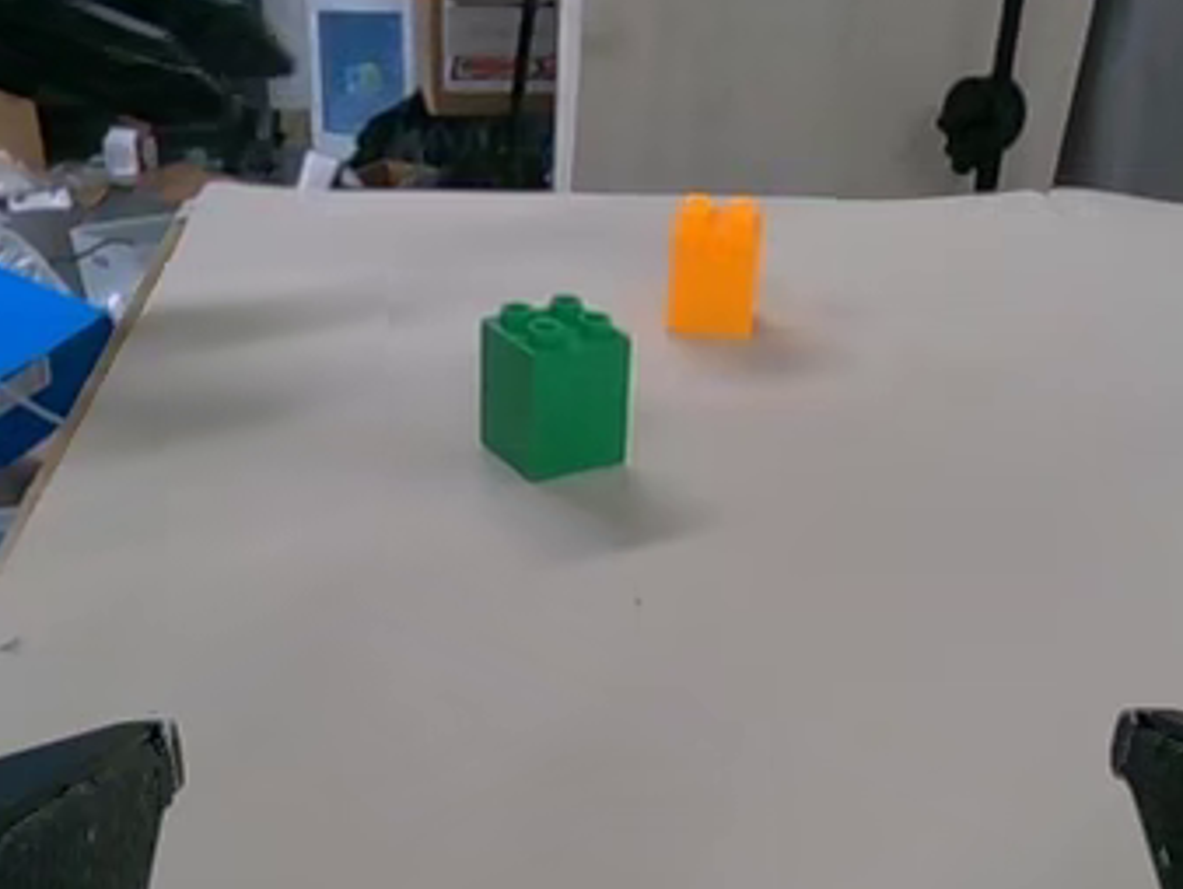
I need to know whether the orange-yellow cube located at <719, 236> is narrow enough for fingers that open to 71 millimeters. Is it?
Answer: yes
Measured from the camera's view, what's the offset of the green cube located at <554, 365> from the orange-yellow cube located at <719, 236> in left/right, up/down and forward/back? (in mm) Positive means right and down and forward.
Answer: (-54, +65, -99)
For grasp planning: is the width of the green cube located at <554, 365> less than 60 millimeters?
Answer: yes
